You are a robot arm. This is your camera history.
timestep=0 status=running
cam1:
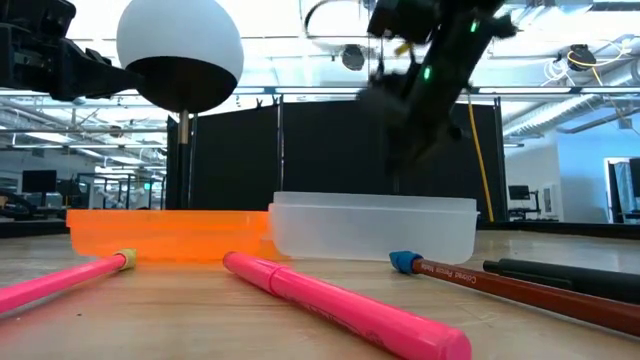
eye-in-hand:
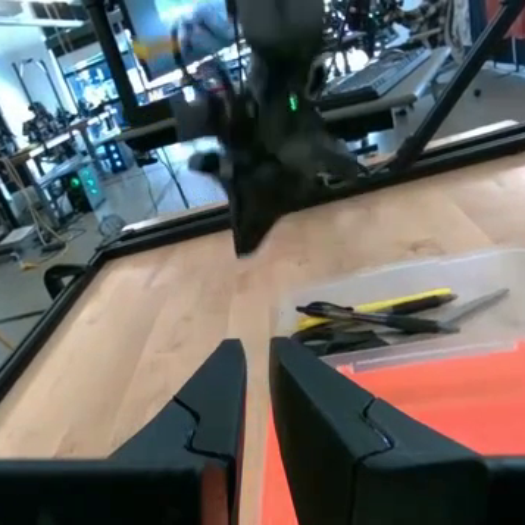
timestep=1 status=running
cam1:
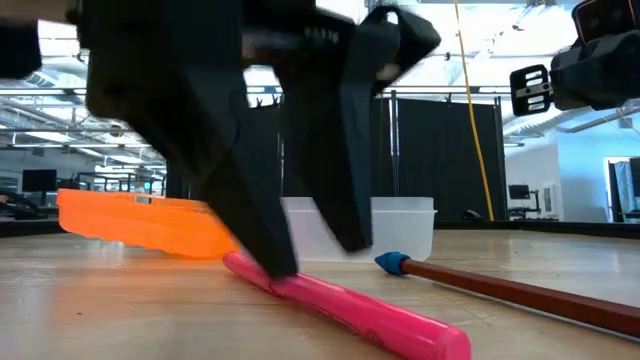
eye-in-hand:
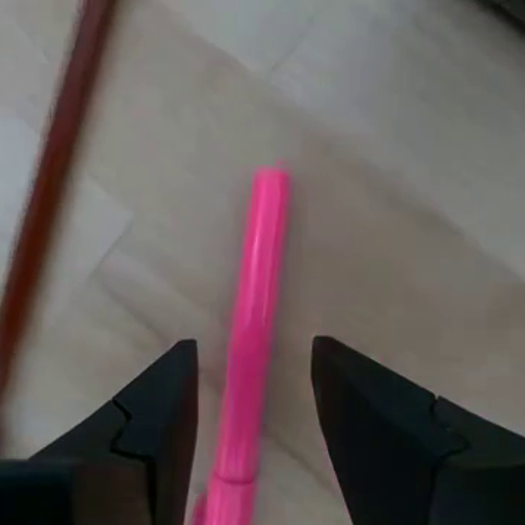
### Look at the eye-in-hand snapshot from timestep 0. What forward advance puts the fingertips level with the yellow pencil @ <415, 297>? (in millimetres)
Roughly 292 millimeters.

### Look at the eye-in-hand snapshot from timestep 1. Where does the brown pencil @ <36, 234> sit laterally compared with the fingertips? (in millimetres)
Left: 62 millimeters.

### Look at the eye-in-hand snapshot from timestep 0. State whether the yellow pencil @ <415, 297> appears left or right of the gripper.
Right.

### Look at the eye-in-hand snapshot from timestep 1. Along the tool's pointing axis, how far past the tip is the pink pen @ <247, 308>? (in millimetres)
Roughly 17 millimeters.

